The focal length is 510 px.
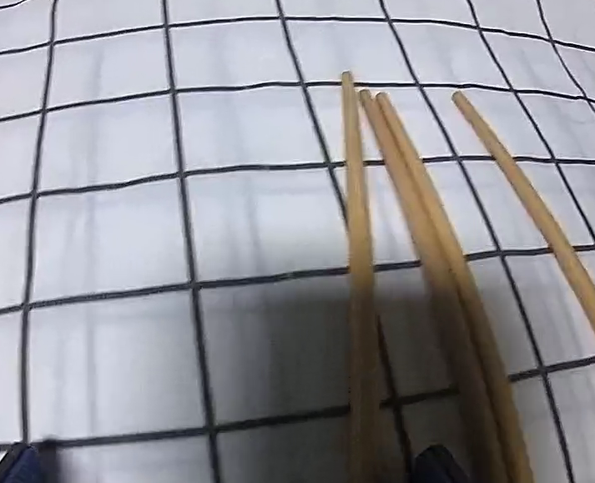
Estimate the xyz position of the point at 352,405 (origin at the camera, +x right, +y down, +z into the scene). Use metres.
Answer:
(0.014, 0.040, 0.121)

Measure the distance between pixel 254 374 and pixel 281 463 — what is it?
0.023 meters

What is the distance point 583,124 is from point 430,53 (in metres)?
0.075

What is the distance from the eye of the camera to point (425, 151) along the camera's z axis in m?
0.172

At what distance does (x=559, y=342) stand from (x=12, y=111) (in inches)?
7.82

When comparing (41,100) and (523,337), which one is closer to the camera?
(523,337)

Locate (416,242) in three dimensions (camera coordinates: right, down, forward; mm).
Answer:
(35, 0, 149)

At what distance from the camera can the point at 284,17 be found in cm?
19.9

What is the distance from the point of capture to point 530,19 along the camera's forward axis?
0.227 metres

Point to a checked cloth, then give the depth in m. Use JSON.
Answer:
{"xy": [105, 220], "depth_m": 0.141}

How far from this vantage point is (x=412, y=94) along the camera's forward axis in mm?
188

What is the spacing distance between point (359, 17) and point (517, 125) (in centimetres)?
7.9

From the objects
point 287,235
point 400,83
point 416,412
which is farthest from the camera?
point 400,83

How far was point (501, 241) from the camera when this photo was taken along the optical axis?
0.155 metres

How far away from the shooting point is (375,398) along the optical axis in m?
0.123

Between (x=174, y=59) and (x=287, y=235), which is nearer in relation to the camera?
(x=287, y=235)

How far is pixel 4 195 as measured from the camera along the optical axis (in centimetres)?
14.2

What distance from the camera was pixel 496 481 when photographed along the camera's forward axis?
11.3 centimetres
